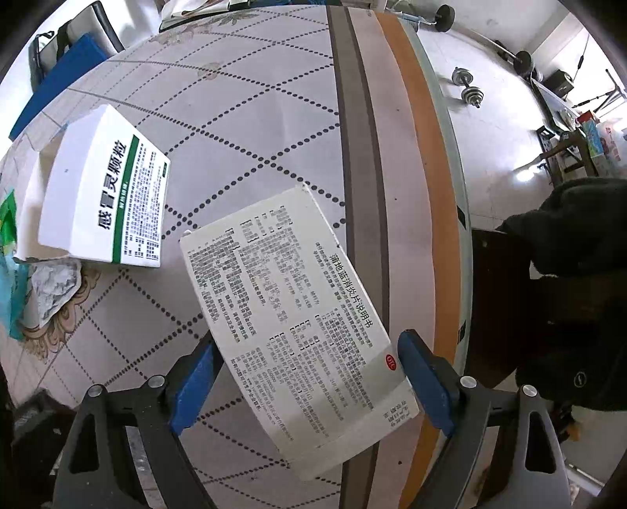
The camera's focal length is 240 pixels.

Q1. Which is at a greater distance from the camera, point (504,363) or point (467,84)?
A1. Given point (504,363) and point (467,84), the farther one from the lens is point (467,84).

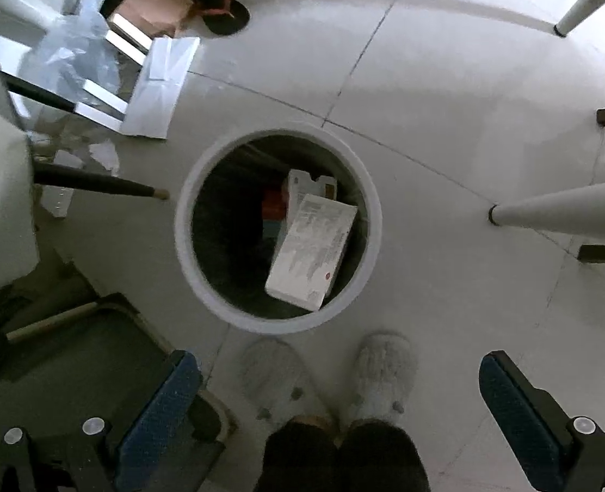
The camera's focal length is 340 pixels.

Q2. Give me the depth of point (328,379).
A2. The depth of point (328,379) is 69.6 cm.

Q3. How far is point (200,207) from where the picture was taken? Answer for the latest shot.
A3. Point (200,207) is at a depth of 43.9 cm.

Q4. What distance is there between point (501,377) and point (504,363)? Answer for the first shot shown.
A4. Taking depth into account, point (501,377) and point (504,363) are 4.5 cm apart.

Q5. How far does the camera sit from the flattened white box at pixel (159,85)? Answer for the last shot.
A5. The distance from the camera to the flattened white box at pixel (159,85) is 69.8 cm.

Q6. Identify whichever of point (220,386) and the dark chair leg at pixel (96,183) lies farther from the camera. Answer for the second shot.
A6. Between point (220,386) and the dark chair leg at pixel (96,183), the more distant from the lens is point (220,386).

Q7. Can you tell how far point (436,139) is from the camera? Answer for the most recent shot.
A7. Point (436,139) lies at roughly 67.0 cm from the camera.

